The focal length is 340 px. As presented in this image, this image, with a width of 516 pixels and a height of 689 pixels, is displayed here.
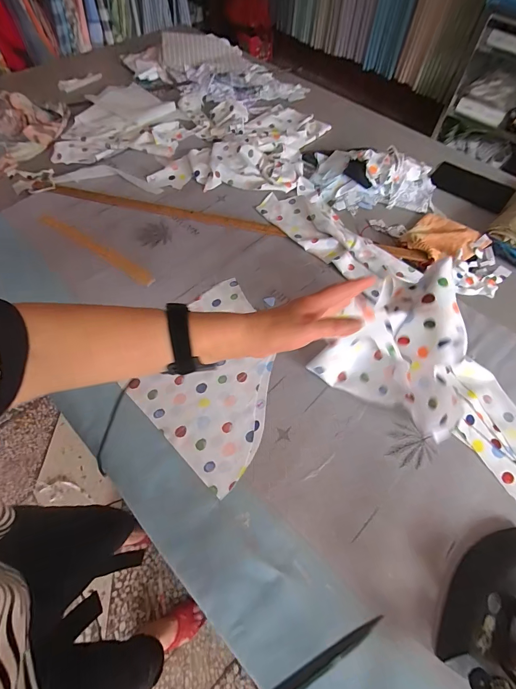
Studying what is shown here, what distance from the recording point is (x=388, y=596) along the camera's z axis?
43.2 cm

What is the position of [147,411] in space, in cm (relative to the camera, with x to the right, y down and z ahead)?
(-18.4, 11.1, 55.7)

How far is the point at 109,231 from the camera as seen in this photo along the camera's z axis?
30.39 inches

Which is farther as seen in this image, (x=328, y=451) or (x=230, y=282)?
(x=230, y=282)

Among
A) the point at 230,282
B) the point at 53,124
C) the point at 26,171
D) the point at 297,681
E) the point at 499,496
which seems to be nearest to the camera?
the point at 297,681

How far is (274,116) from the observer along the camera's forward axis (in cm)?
107.9

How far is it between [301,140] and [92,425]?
966mm

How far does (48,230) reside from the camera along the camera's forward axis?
775 mm

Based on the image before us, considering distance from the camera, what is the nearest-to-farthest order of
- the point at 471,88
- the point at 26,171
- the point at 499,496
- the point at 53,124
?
the point at 499,496
the point at 26,171
the point at 53,124
the point at 471,88

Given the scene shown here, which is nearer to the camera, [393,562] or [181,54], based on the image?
[393,562]

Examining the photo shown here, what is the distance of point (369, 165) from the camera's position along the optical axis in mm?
853

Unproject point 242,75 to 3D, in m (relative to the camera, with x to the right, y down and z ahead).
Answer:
(-0.056, -0.980, 1.221)

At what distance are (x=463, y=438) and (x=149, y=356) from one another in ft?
1.654

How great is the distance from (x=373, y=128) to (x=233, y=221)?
80.9cm

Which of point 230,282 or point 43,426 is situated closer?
point 230,282

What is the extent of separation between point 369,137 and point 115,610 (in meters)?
1.852

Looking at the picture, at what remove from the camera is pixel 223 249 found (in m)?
0.754

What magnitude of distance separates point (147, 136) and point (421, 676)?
1.234 meters

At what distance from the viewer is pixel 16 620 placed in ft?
0.876

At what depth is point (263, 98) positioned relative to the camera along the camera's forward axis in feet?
3.835

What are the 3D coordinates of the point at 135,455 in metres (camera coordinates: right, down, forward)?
(-0.187, 0.170, 0.515)

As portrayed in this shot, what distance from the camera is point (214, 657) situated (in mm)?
1038

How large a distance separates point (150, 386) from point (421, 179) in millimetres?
848
